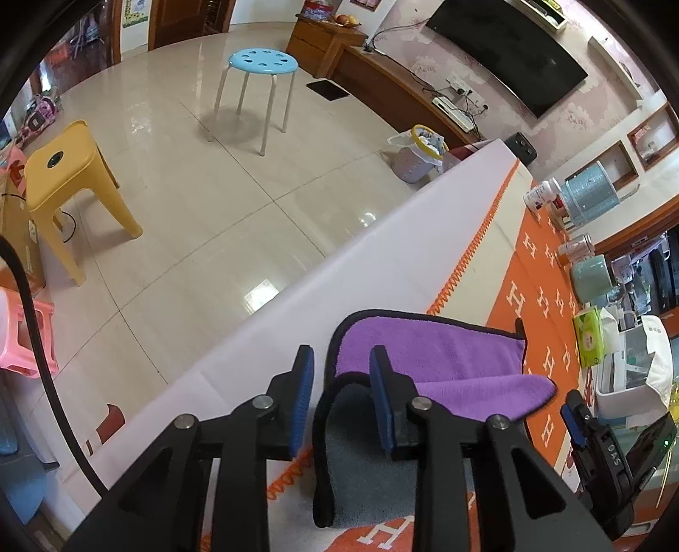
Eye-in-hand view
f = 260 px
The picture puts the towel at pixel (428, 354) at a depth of 22.2 cm.
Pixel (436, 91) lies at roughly 148.7 cm from the camera.
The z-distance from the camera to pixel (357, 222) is 121.9 cm.
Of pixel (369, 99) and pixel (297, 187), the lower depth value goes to pixel (297, 187).
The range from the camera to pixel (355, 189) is 129.1 cm.
